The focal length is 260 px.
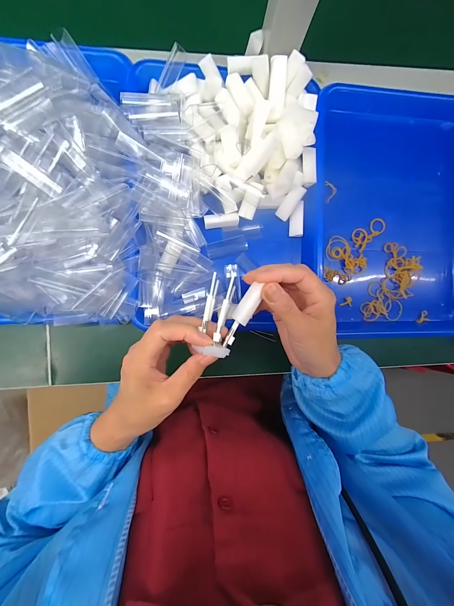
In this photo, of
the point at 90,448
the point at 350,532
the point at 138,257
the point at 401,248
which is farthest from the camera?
the point at 401,248

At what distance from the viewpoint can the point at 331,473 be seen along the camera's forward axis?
225 millimetres

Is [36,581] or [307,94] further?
[307,94]

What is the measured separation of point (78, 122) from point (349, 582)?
0.45m

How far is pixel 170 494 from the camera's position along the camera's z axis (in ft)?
0.70

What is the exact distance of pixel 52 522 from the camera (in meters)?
0.25

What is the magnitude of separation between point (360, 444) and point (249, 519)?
0.15 meters

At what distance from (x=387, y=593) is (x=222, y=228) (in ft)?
1.19

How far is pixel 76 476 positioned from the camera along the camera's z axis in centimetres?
25.1

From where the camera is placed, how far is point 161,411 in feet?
0.77

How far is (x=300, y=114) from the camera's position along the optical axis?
1.011 feet

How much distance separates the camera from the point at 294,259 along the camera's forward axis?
0.37 meters

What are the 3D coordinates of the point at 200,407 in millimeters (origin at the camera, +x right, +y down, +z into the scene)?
(-33, 132, 326)

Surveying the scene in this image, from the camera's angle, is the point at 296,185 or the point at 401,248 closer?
the point at 296,185

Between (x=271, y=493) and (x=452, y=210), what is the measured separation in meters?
0.46

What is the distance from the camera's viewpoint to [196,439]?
26.7 centimetres

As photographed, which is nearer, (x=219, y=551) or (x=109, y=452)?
(x=219, y=551)

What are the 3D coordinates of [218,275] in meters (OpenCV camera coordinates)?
(-0.011, -0.037, 0.349)

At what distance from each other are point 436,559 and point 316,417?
0.469 ft

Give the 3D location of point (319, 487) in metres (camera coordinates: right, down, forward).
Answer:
(0.077, 0.154, 0.217)

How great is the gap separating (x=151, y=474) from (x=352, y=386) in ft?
0.71

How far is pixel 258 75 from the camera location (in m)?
0.32

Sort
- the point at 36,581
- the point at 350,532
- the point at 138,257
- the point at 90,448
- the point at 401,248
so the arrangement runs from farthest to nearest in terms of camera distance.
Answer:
the point at 401,248
the point at 138,257
the point at 90,448
the point at 350,532
the point at 36,581
